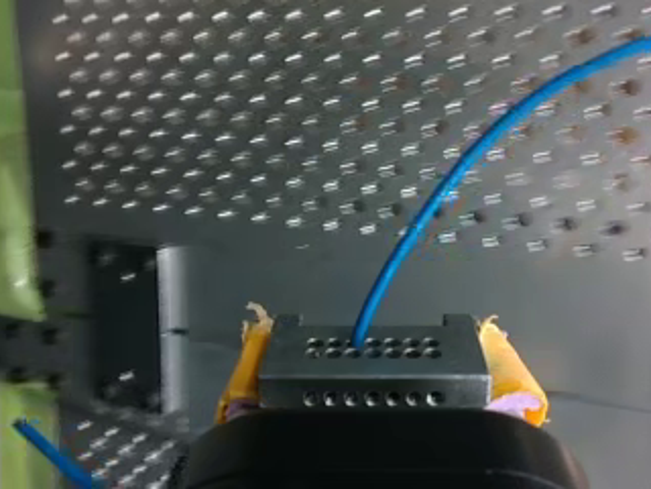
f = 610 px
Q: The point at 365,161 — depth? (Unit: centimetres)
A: 29.7 centimetres
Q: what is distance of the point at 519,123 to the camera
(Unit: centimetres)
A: 26.8 centimetres
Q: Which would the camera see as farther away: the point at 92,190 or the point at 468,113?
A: the point at 92,190
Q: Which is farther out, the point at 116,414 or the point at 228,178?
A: the point at 116,414
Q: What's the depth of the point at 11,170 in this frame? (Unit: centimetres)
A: 37.6 centimetres
